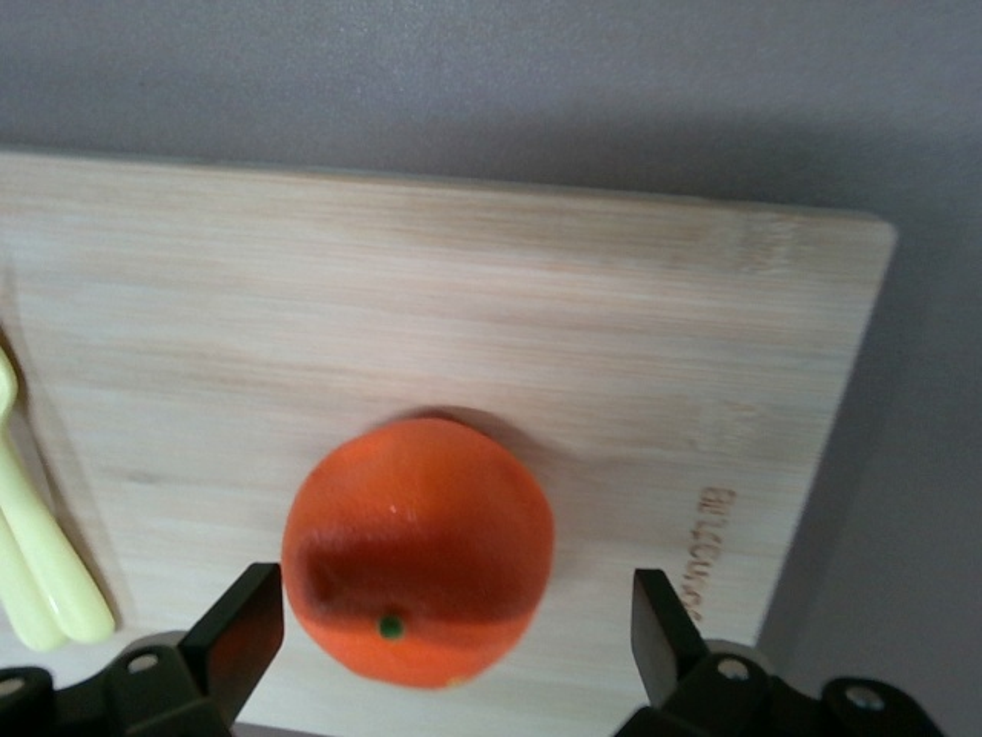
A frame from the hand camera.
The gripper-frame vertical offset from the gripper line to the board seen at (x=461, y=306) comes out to 81mm up.
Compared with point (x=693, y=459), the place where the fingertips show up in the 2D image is lower.
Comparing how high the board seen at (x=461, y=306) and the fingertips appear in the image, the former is higher.
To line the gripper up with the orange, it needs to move 9mm to the left.
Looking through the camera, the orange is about 145mm away.
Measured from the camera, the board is 170mm away.
